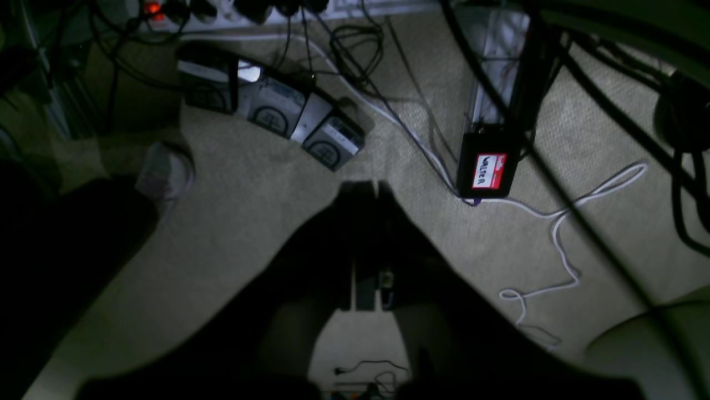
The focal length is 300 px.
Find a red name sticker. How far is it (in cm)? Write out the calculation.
Position in the image: (491, 161)
Endpoints: (486, 188), (492, 154)
Size in pixels = √((492 − 486)² + (188 − 154)²) = 35 px
True size ≈ 6.5 cm
Depth = focal length × true size ÷ size in pixels = 300 × 6.5 ÷ 35 = 55.7 cm
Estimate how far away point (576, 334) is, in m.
0.857
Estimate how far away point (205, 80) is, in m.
0.519
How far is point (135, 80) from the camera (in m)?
0.547
